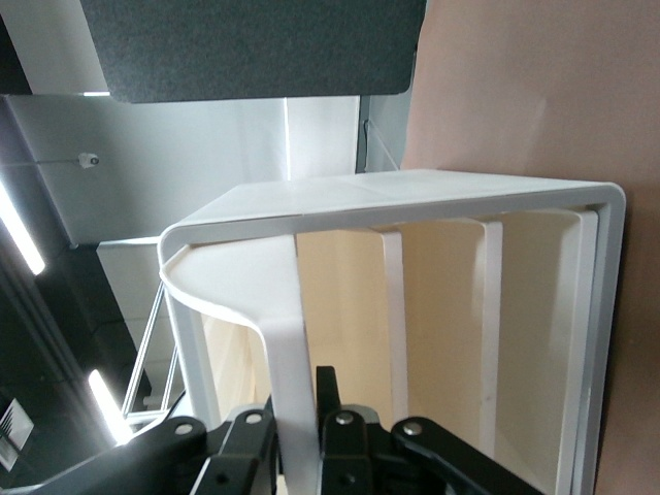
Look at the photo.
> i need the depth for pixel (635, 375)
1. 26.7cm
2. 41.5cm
1
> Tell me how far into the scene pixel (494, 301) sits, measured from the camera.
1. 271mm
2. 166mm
1
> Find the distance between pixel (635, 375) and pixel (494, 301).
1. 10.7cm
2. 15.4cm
1
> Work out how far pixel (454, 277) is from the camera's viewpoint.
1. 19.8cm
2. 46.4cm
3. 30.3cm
3
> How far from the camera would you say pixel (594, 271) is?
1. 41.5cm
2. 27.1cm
2
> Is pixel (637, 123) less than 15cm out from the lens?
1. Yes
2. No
2
